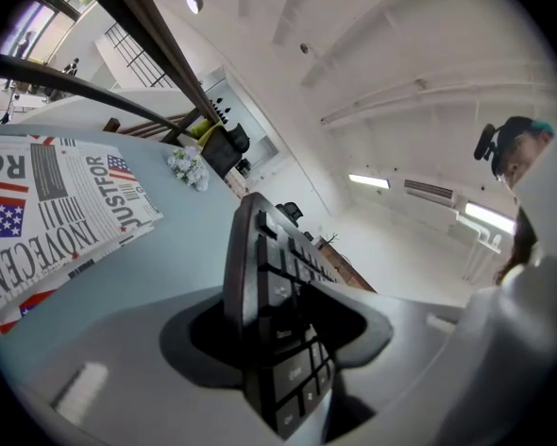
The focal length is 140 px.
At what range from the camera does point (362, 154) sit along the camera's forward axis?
2.956 m

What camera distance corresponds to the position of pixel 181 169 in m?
0.379

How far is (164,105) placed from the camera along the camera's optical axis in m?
1.555

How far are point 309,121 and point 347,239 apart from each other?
11.091 feet

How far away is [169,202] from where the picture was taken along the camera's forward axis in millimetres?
279

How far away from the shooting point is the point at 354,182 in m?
3.907

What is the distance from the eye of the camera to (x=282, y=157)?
4.747 meters

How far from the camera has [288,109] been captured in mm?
2946

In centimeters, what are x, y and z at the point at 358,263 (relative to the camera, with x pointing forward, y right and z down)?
(315.6, 193.1, 99.2)

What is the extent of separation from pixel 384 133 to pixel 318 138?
1743mm

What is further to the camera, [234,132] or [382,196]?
[382,196]

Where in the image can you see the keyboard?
[264, 296]

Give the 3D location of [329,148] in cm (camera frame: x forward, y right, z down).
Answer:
(356.3, 142.9, -206.8)

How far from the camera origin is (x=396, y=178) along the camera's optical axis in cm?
241.7

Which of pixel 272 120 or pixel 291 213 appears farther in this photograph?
pixel 272 120

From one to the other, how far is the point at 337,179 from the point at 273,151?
2.963m

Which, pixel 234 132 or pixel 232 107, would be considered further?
pixel 232 107

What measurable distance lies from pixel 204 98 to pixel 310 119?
11.816ft
